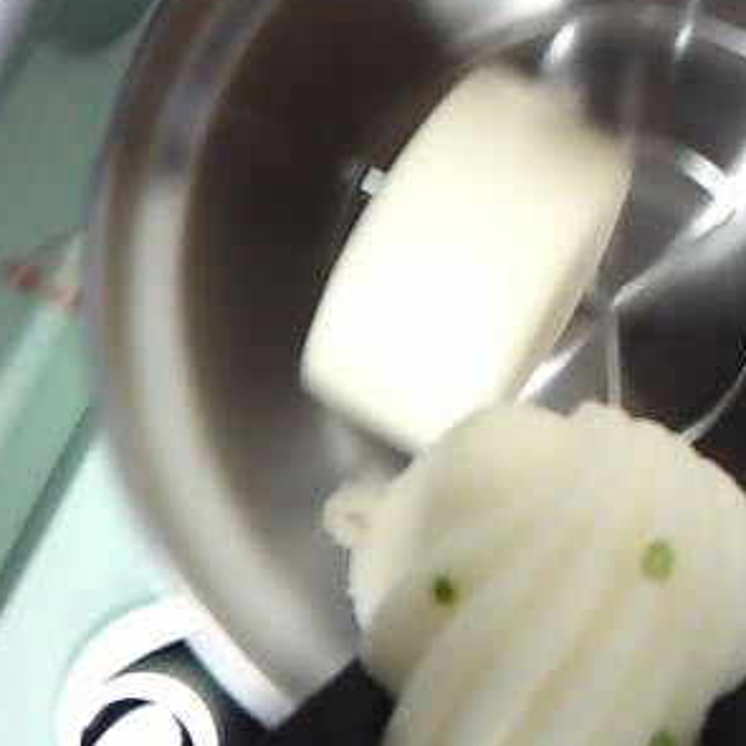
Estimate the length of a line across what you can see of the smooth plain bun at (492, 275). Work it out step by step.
Real size ~ 3.7 cm
Edge pixels: (368, 205), (570, 319)
Size in the image = sqrt((570 - 368)**2 + (319 - 205)**2) = 232 px
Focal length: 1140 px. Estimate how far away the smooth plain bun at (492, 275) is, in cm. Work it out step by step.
Depth = focal length * real size / size in the image = 1140 * 3.7 / 232 = 18.2 cm
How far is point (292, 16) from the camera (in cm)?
17.3
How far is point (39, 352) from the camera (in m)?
0.22
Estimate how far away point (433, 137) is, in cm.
17.8
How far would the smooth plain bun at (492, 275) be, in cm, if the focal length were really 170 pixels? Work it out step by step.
Depth = focal length * real size / size in the image = 170 * 3.7 / 232 = 2.7 cm
